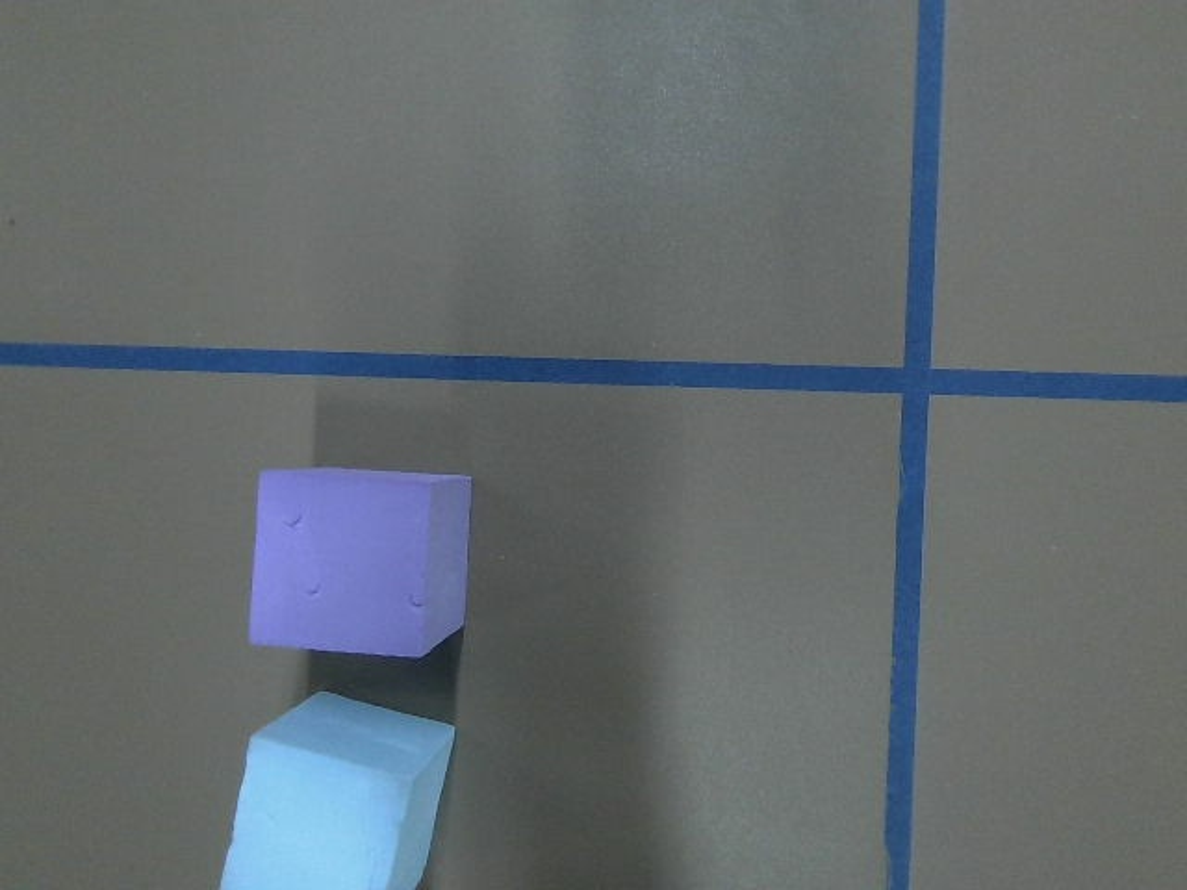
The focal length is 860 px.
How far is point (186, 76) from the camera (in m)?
0.36
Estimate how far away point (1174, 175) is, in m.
0.32
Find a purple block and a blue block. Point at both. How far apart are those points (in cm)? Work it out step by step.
Purple block: pixel (357, 562), depth ≈ 29.0 cm
Blue block: pixel (338, 800), depth ≈ 29.1 cm
Difference in the image plane ≈ 8.1 cm
Depth difference = 29.1 − 29.0 = 0.1 cm
Straight-line distance = √(difference in the image plane² + depth difference²) = √(8.1² + 0.1²) = 8.1 cm
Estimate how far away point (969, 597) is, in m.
0.33
